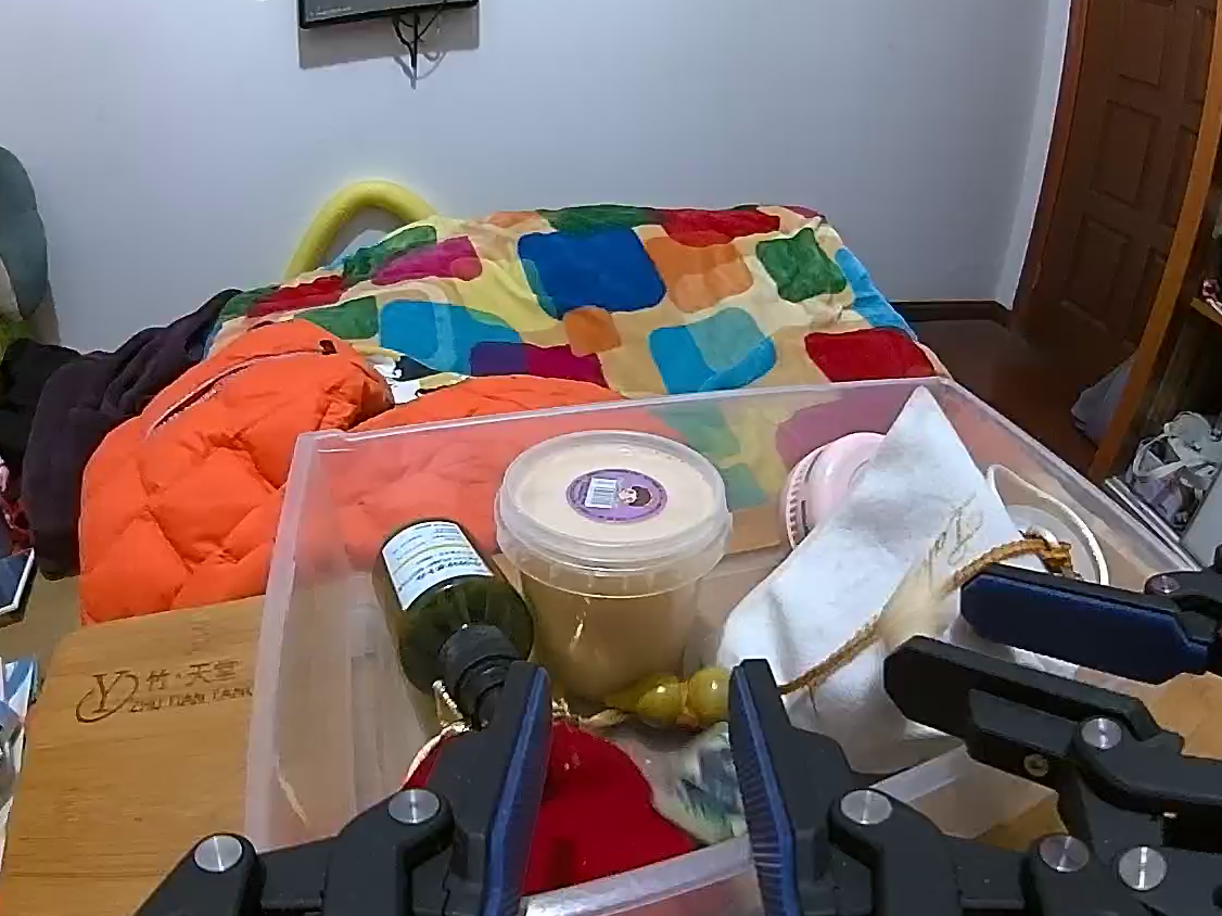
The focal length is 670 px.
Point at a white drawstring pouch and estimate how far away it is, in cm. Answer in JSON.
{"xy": [873, 550], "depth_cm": 18.6}
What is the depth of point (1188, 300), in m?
1.02
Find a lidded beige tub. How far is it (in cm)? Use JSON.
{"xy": [612, 507], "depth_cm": 18.7}
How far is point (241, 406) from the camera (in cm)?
32.7
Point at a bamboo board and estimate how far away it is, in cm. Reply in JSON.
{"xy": [145, 691], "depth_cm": 19.3}
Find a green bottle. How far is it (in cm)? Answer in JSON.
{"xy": [455, 594], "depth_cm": 17.9}
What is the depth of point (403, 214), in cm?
141.1
